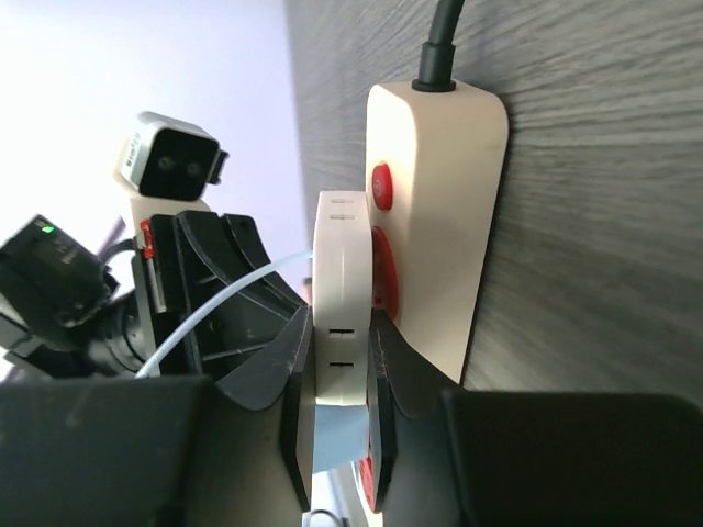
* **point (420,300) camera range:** 5.6 inches
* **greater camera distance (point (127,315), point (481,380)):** point (127,315)
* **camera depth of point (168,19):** 22.4 inches
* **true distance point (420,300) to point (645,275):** 2.7 inches
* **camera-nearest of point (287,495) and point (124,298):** point (287,495)
